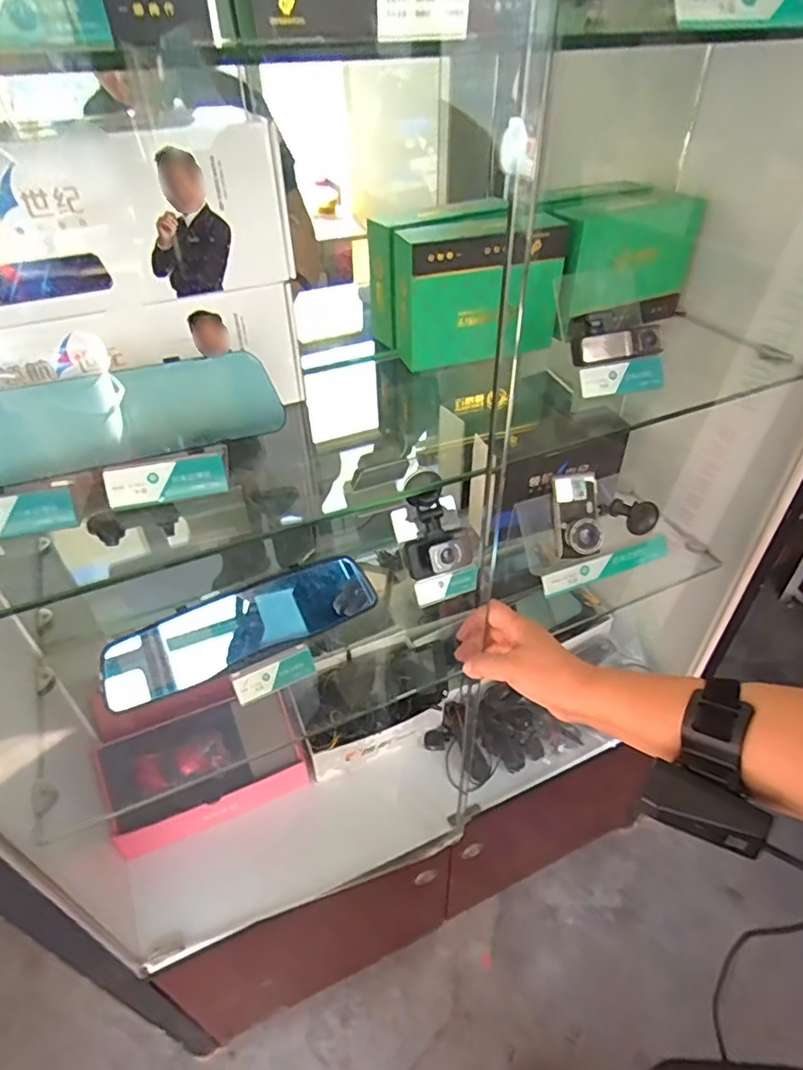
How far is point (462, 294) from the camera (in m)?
0.587
